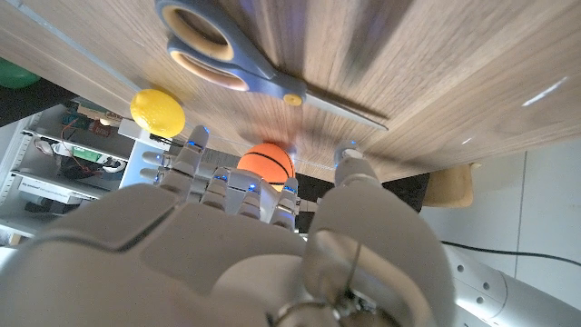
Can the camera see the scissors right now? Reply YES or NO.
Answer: YES
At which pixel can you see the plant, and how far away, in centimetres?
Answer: This photo doesn't show any plant.
